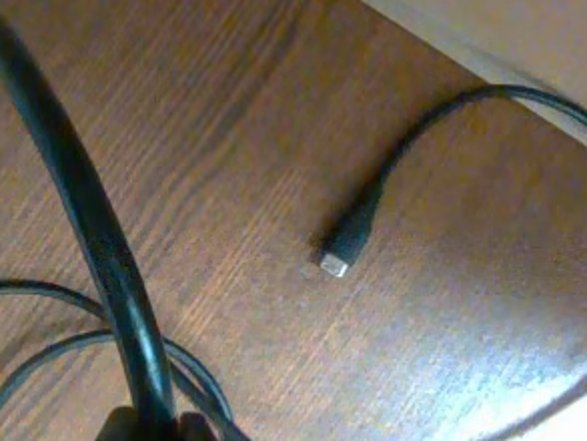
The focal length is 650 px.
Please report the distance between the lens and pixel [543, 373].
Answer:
322mm.
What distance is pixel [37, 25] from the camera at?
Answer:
298mm.
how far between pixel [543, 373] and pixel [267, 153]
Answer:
160mm.
